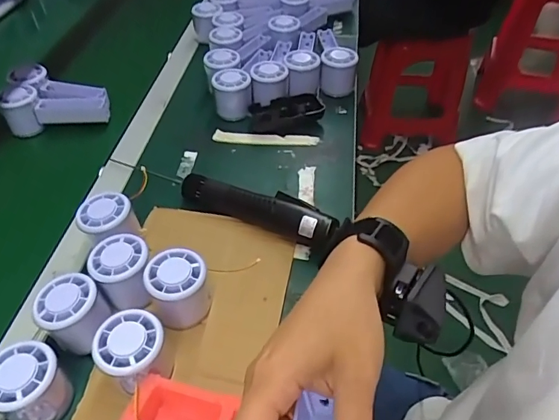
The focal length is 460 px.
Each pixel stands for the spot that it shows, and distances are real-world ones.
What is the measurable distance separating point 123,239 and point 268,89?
0.33m

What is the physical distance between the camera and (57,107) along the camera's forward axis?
25.23 inches

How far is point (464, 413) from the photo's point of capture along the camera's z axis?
43.0 cm

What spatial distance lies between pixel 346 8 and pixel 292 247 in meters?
0.59

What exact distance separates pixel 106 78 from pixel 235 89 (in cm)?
42.7

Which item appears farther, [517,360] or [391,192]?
[391,192]

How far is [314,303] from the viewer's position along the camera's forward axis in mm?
275

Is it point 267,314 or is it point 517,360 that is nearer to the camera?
point 517,360

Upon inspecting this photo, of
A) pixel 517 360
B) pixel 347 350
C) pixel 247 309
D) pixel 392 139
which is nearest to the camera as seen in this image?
pixel 347 350

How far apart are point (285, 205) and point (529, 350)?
27.5 centimetres

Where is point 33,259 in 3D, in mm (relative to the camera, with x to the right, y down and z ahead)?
(-420, 85, 766)

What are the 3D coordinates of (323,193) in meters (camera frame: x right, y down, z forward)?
(0.056, -0.021, 0.580)

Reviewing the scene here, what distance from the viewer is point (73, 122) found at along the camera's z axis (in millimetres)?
639

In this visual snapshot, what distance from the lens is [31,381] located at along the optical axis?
13.96 inches

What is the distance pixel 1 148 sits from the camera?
2.179ft

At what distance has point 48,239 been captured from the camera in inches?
30.01

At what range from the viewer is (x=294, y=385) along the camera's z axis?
251mm

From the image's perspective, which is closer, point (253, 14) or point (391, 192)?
point (391, 192)

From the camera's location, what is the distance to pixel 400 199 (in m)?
0.41

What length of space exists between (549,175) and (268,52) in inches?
19.92

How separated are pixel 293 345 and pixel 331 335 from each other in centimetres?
2.2

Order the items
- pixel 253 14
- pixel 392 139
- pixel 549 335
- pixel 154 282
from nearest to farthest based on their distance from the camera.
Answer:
1. pixel 549 335
2. pixel 154 282
3. pixel 253 14
4. pixel 392 139

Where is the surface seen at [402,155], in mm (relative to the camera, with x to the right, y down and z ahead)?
(494, -220, 1863)
